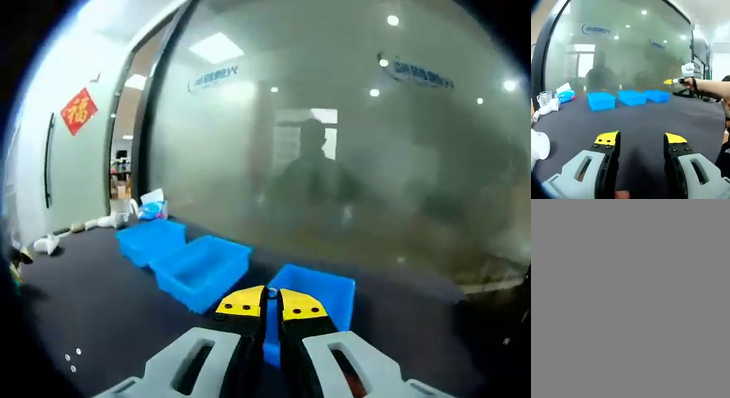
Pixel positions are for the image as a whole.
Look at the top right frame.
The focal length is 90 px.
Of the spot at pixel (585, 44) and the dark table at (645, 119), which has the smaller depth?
The dark table at (645, 119)

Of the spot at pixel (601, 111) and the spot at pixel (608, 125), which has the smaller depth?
The spot at pixel (608, 125)

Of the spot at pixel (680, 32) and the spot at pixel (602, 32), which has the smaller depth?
The spot at pixel (602, 32)

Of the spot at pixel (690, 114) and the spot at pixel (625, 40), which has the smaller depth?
The spot at pixel (690, 114)

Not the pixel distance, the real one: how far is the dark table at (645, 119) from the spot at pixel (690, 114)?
Roughly 8.8 inches

